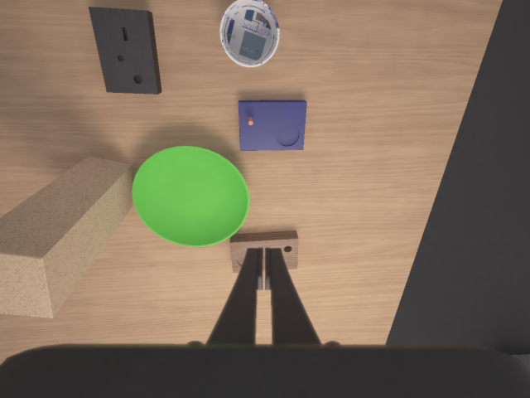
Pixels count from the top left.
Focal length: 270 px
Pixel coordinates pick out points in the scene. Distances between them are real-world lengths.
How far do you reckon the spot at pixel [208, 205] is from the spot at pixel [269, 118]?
Around 166 mm
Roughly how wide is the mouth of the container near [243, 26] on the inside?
Around 57 mm
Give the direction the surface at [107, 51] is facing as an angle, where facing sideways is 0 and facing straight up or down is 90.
Around 90 deg
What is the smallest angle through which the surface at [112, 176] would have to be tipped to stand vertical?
Around 0 deg
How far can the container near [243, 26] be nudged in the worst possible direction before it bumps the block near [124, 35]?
Around 81 mm
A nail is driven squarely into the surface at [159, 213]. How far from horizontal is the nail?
Around 50 deg
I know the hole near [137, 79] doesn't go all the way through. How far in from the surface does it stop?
Around 7 mm
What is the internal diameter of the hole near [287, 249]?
Around 14 mm
